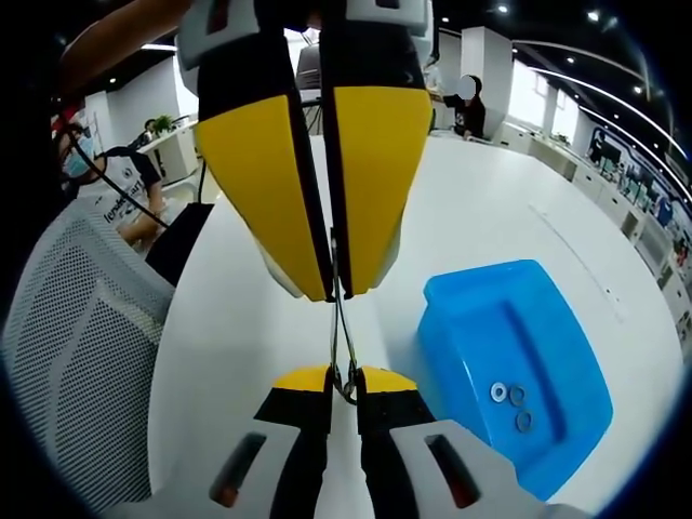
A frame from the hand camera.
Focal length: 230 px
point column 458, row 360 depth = 0.105 m
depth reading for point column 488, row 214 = 0.298 m
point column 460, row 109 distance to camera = 1.588 m
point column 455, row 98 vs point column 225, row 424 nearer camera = point column 225, row 424
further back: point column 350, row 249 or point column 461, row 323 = point column 461, row 323
